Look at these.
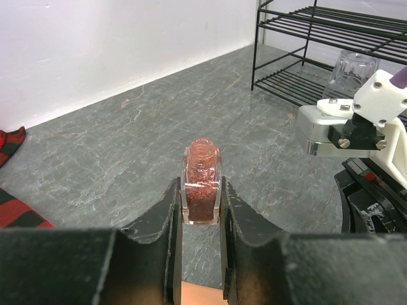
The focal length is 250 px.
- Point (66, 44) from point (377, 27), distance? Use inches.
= 24.2
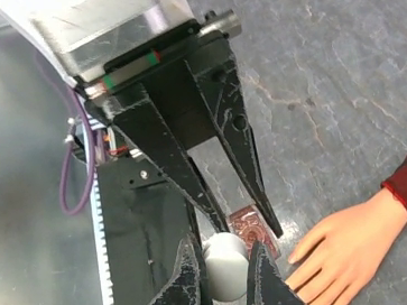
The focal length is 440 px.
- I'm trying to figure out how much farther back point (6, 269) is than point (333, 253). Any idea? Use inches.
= 4.5
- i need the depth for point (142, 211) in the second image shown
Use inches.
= 23.0
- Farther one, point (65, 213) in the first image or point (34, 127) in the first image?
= point (34, 127) in the first image
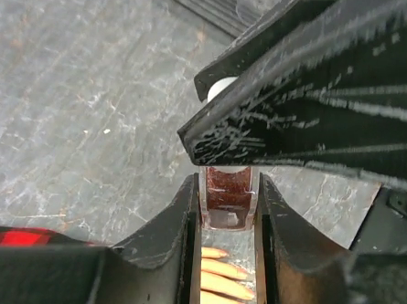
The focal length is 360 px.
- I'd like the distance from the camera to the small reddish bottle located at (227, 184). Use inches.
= 4.8
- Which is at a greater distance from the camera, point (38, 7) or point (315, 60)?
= point (38, 7)
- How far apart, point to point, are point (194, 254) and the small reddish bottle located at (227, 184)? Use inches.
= 1.7
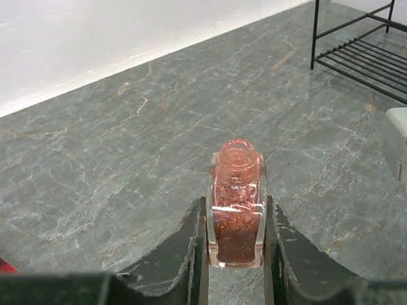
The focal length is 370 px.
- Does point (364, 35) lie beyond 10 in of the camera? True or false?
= True.
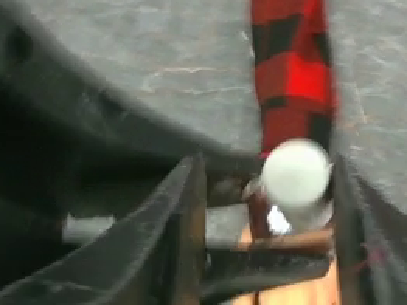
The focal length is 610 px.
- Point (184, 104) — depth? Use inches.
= 21.4
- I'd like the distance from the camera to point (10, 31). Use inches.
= 4.8
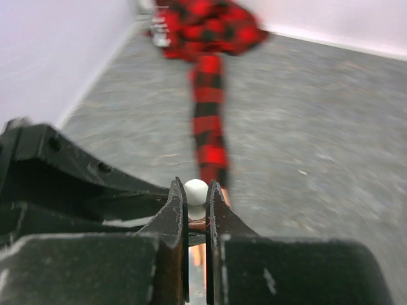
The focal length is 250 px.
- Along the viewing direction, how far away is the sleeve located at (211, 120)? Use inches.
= 20.8
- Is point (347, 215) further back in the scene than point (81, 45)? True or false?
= False.
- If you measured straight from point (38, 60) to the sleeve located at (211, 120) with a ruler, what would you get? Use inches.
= 18.4
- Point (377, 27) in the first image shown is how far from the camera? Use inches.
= 18.7
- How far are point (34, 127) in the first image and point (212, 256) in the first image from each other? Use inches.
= 18.0
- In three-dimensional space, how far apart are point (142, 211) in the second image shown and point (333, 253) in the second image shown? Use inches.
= 10.0
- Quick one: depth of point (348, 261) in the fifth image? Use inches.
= 4.5
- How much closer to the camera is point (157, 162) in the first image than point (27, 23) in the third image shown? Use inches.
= 6.6
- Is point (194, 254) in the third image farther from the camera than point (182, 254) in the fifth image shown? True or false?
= False.
